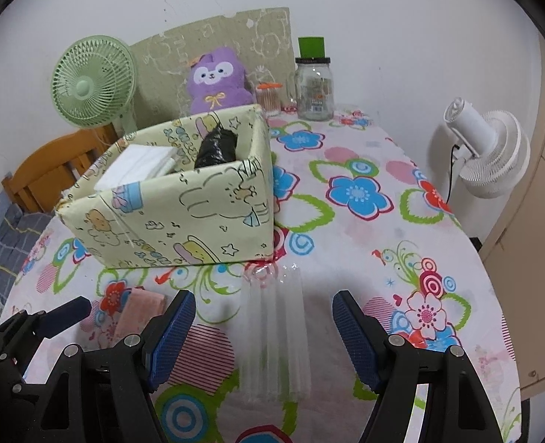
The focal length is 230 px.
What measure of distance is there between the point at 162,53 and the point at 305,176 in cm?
51.6

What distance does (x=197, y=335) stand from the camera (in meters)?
0.15

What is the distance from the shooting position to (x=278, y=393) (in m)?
0.12

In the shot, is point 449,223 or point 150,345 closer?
point 150,345

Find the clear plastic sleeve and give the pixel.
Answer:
(275, 337)

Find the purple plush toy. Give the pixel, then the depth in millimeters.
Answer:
(217, 81), 407 millimeters

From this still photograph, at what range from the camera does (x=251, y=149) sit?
145 mm

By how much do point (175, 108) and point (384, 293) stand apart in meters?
0.64

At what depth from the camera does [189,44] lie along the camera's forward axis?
416 millimetres

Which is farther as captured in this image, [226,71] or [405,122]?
[405,122]

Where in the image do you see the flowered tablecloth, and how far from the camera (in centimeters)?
(358,240), 20.4 centimeters

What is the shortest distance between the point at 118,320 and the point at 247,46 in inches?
23.31

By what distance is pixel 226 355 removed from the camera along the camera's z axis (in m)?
0.14

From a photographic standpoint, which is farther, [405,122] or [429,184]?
[405,122]

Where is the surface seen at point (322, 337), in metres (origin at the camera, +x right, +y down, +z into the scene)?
(0.036, 0.081, 0.144)

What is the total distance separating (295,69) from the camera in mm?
477

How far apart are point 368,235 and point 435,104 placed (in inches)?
24.24

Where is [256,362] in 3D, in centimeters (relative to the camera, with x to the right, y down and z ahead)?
(-1.0, 9.6, 13.5)

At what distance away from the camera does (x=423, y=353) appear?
0.207 ft

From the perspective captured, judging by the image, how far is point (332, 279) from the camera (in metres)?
0.18
